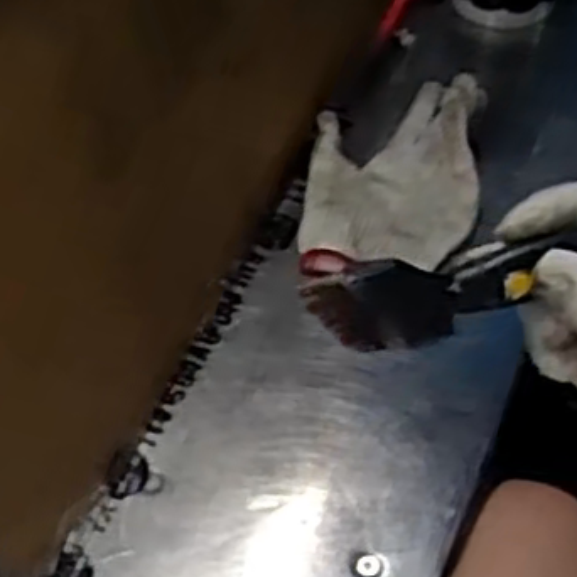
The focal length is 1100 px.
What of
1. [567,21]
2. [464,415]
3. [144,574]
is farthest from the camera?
[567,21]

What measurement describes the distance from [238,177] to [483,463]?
23.7cm

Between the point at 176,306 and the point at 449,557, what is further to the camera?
the point at 176,306

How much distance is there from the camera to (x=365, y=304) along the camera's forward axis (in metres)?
0.36

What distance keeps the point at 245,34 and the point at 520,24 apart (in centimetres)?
32.8

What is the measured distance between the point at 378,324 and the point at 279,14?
17.20 inches

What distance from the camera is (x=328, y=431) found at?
682mm

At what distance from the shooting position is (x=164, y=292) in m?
0.70

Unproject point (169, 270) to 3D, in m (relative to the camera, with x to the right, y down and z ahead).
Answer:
(-0.075, -0.011, 0.695)

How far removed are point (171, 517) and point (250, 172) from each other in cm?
23.5

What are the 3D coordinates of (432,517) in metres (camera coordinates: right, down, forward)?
(0.085, 0.134, 0.648)

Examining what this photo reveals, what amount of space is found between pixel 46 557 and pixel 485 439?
273 millimetres

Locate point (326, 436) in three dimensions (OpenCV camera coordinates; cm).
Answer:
(2.3, 9.1, 67.9)

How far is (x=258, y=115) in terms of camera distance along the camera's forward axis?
0.73 m

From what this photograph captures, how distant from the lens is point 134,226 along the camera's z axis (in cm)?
64.6

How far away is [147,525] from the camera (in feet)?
2.10

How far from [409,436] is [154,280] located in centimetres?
18.4

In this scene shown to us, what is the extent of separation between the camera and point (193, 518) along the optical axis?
642 millimetres

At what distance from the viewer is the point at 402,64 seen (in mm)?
912

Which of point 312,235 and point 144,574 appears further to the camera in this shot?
point 312,235

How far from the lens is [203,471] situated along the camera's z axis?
66.2 centimetres

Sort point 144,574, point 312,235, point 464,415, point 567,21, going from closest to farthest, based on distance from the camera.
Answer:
point 144,574, point 464,415, point 312,235, point 567,21
